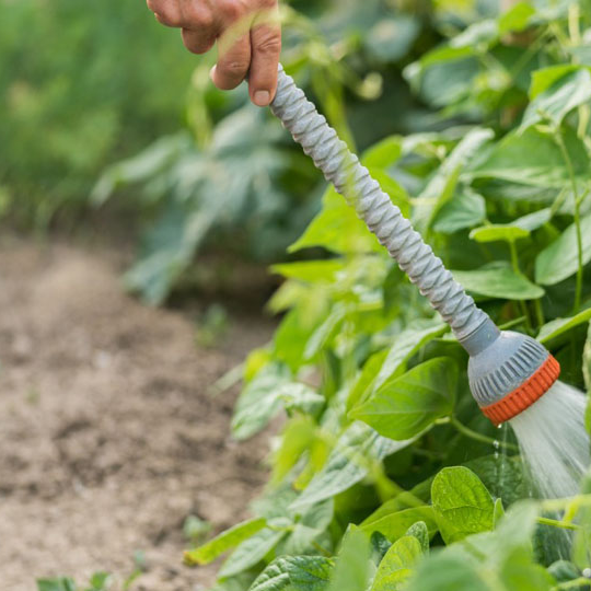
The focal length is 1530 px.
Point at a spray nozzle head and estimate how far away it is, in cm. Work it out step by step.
Pixel: (510, 375)
Opposite edges: (479, 406), (541, 344)
Span in pixels = sqrt((541 - 479)^2 + (406 - 344)^2) = 88 px
Physical span: about 5.9 cm
Distance = focal length * physical span / span in pixels = 1530 * 5.9 / 88 = 102.6 cm
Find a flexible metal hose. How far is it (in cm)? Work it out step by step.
Pixel: (381, 217)
Opposite edges: (278, 83), (486, 344)
Span in pixels = sqrt((486 - 278)^2 + (344 - 83)^2) = 334 px
Physical span: about 23.1 cm
Distance = focal length * physical span / span in pixels = 1530 * 23.1 / 334 = 105.8 cm
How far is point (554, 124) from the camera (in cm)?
126.7
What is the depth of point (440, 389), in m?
1.146
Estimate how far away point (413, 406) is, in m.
1.132
